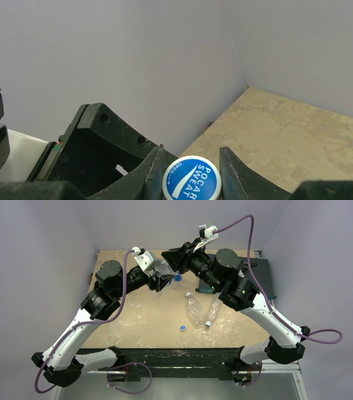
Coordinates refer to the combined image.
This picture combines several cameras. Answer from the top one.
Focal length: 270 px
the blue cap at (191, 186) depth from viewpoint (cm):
12.3
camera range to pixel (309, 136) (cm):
74.0
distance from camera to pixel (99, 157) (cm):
19.5
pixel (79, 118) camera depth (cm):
18.3
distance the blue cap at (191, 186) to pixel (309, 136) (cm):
72.0
